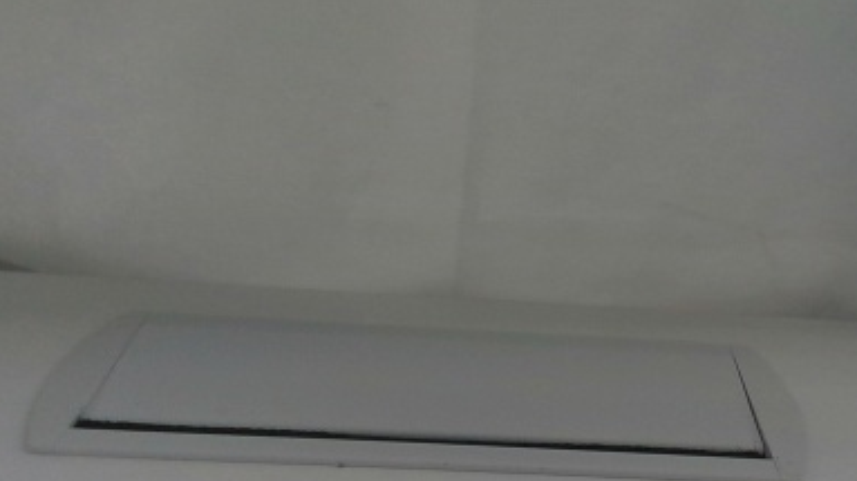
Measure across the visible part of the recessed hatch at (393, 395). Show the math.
Actual size: about 33.7 cm
Edge pixels: (50, 382), (790, 412)
Size in pixels = sqrt((790 - 50)^2 + (412 - 382)^2) = 741 px
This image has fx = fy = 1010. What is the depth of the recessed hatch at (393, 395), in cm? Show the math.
Depth = focal length * actual size / size in pixels = 1010 * 33.7 / 741 = 45.9 cm
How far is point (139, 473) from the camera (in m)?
0.402
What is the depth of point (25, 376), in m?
0.457
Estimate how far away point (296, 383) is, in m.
0.467
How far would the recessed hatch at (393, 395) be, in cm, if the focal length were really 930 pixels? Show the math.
Depth = focal length * actual size / size in pixels = 930 * 33.7 / 741 = 42.3 cm
